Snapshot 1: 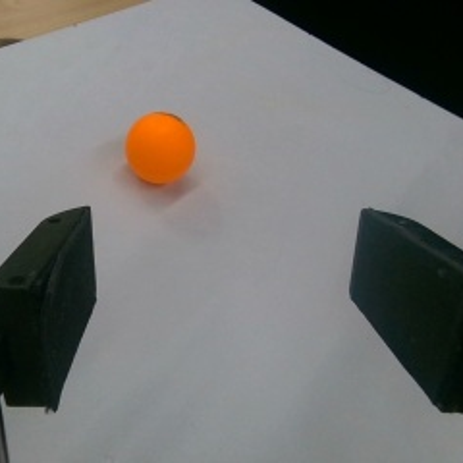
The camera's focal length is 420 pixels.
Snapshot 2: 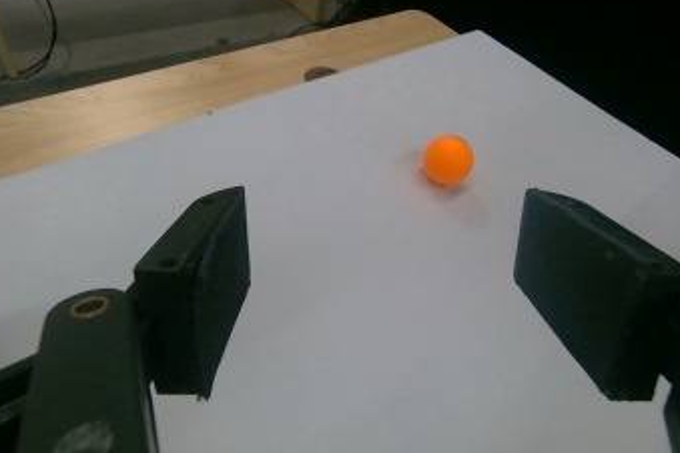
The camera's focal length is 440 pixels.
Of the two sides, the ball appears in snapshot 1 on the left.
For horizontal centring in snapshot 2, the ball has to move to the left.
